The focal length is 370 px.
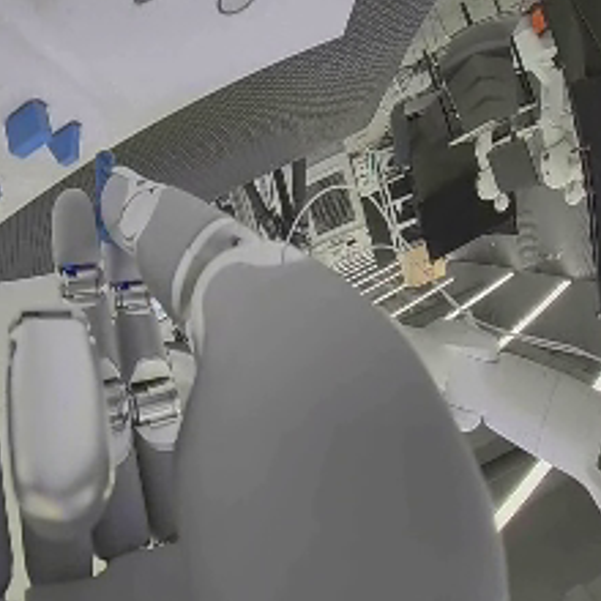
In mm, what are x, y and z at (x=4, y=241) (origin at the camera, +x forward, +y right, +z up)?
(299, -304, 54)

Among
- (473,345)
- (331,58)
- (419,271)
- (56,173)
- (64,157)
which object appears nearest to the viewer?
(64,157)

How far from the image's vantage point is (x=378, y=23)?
260 millimetres

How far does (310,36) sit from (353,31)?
0.155ft

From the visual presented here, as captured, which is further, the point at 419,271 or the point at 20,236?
the point at 419,271

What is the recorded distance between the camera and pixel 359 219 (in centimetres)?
247.7

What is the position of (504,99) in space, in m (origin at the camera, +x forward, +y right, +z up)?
(1.499, 0.952, 0.716)

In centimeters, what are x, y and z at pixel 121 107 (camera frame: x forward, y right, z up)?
(19.9, -10.7, 9.8)

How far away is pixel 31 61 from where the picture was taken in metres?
0.12

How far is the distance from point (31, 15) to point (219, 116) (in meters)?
0.21

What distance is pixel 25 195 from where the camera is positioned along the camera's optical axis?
234 mm

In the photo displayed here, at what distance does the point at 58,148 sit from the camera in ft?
0.59

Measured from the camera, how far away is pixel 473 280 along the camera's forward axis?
3.42 meters

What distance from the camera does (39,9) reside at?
0.10m

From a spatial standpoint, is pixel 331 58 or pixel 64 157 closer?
pixel 64 157

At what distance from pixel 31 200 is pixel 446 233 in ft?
8.77

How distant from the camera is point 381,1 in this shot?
232 millimetres

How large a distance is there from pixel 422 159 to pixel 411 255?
97.3cm

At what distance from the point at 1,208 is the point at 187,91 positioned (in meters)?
0.17

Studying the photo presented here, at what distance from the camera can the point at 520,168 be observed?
2130mm

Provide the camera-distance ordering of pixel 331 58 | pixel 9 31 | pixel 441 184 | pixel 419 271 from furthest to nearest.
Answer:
1. pixel 419 271
2. pixel 441 184
3. pixel 331 58
4. pixel 9 31

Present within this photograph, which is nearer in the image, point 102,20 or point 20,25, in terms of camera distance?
point 20,25

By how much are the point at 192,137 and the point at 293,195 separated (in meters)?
0.47
